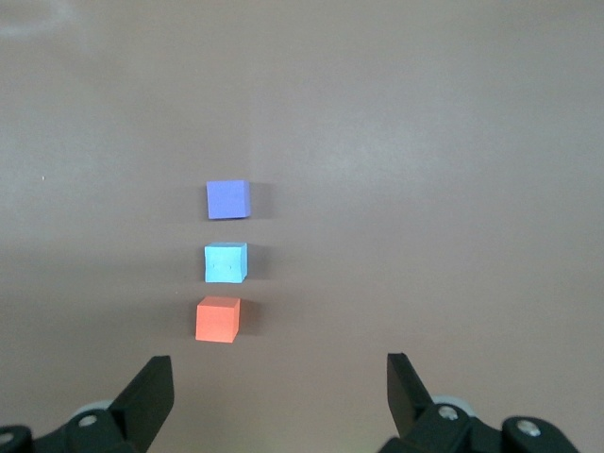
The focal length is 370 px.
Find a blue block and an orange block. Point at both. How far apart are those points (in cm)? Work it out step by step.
Blue block: pixel (225, 257), depth ~ 60.1 cm
Orange block: pixel (217, 311), depth ~ 60.6 cm
Offset across the image ~ 9.2 cm
Depth offset = 60.6 - 60.1 = 0.5 cm
Distance = sqrt(offset across the image**2 + depth offset**2) = sqrt(9.2**2 + 0.5**2) = 9.2 cm
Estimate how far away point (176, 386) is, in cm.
68.1
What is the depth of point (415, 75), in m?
0.618
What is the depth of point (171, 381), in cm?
17.7
